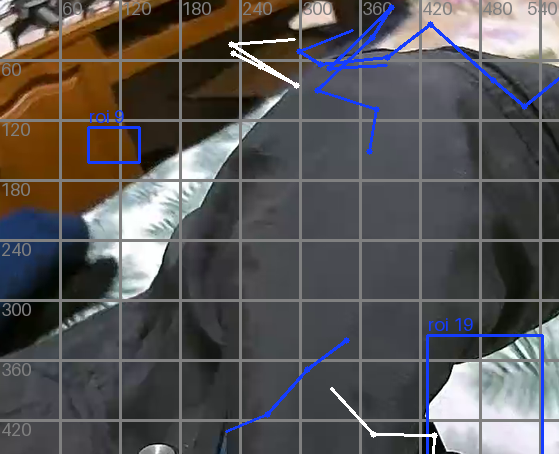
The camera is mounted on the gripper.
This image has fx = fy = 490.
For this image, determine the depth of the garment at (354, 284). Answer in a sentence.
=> The z-distance from the camera to the garment at (354, 284) is 0.076 m.
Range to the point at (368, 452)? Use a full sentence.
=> The distance from the camera to the point at (368, 452) comes out to 0.070 m.
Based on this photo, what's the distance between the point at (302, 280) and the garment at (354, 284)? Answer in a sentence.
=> A straight line from the point at (302, 280) to the garment at (354, 284) would be 0.008 m long.
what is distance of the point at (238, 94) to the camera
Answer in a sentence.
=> Along the camera's viewing axis, the point at (238, 94) is 1.263 m out.
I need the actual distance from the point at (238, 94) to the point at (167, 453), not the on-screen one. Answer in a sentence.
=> The real-world distance between the point at (238, 94) and the point at (167, 453) is approximately 1.252 m.
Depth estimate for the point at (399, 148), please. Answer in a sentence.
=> Relative to the camera, the point at (399, 148) sits at a depth of 0.082 m.
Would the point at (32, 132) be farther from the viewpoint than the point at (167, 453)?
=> yes
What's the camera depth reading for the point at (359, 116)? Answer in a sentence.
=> Looking through the camera, the point at (359, 116) is about 0.087 m away.
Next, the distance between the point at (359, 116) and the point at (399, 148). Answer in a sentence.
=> The 3D distance between the point at (359, 116) and the point at (399, 148) comes to 0.010 m.
